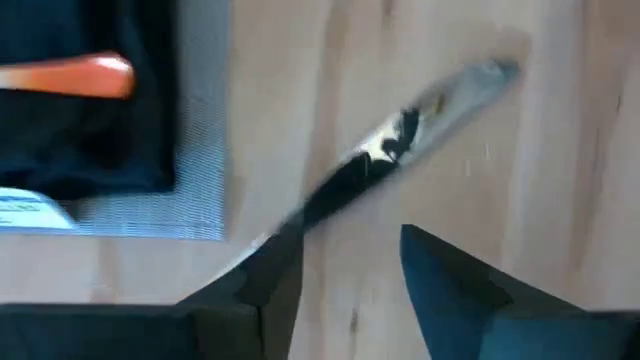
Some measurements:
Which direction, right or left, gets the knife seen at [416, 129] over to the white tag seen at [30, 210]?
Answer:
left
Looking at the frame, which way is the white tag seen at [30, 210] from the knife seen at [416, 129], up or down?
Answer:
down
